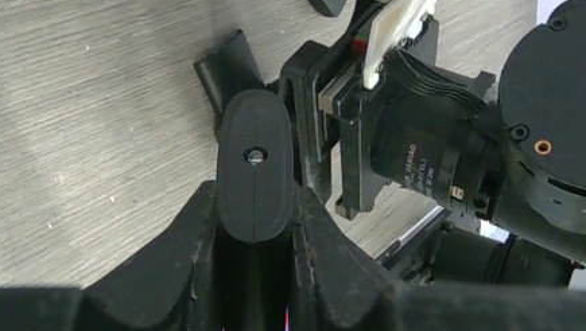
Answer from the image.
Query: Determine whether the spot at column 441, row 136 is positioned farther from the camera than the spot at column 476, row 6. Yes or no?
Result: No
Query: Checking: how far is the spot at column 395, row 98 from the spot at column 523, row 256, in mm? Just the number.
Result: 331
Query: what is distance between the spot at column 476, row 6 and the spot at column 179, row 143
Use mm. Just the number.
Result: 374
Query: For the spot at column 407, row 112 and the spot at column 523, row 256, whose distance to the camera is larger?
Result: spot at column 523, row 256
Query: Estimate the camera's range to the spot at column 140, row 23. Use mm. Just the number.
Result: 283
Query: What's the spatial distance between the spot at column 140, row 23 and the spot at column 407, row 112, in mm? Just the number.
Result: 138
Query: Could you check which is nearer to the camera, the spot at column 395, row 98 or the spot at column 179, row 143?
Result: spot at column 395, row 98
